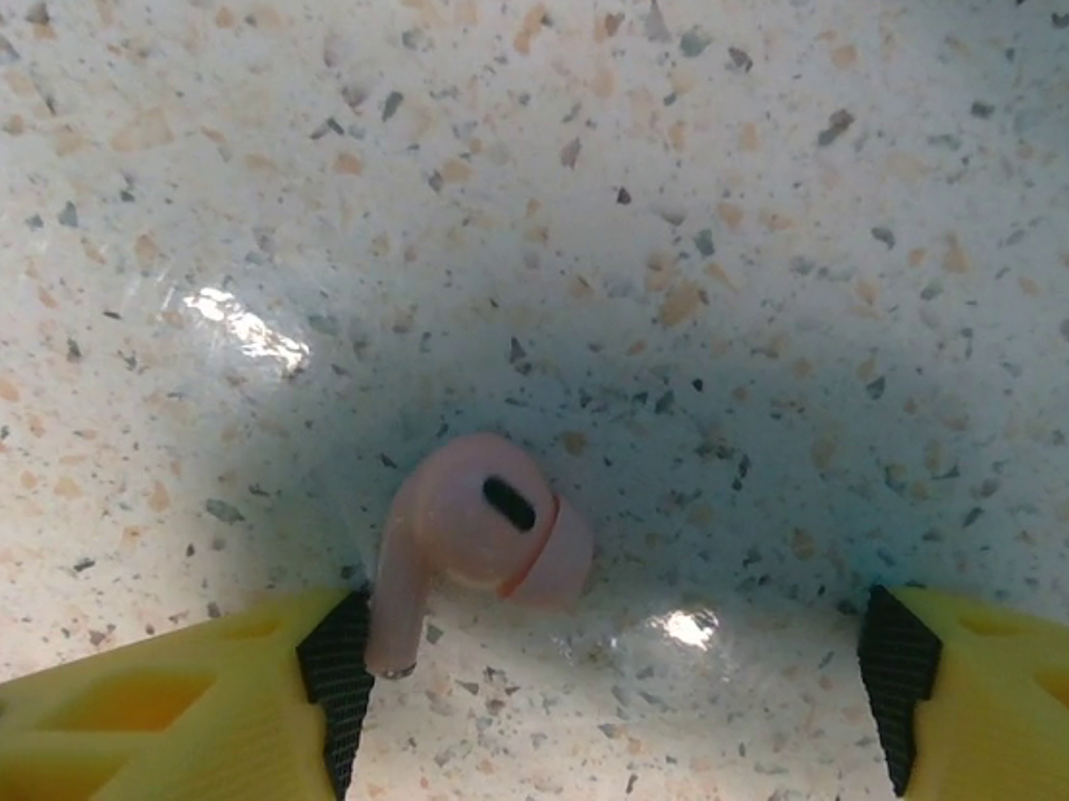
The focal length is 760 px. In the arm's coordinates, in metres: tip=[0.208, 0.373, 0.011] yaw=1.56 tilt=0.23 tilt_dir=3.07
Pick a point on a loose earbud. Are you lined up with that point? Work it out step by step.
Loose earbud: pixel (477, 531)
Going straight down, the gripper lands at: (616, 624)
Gap right in the picture ~ -0.014 m
Gap up in the picture ~ 0.019 m
Picture right, in the arm's axes = (cos(yaw), sin(yaw)) = (cos(1.56), sin(1.56)) = (0.011, 1.000)
Picture up, in the arm's axes = (-sin(yaw), cos(yaw)) = (-1.000, 0.011)
Move = gap right * picture right + gap up * picture up = -0.014 * (0.011, 1.000) + 0.019 * (-1.000, 0.011) = (-0.019, -0.014) m
New position = tip + move = (0.208, 0.373) + (-0.019, -0.014) = (0.189, 0.359) m
Length of the move = sqrt((-0.019)**2 + (-0.014)**2) = 0.024 m
Lined up (within 0.02 m)? 0.024 >= 0.02, so no
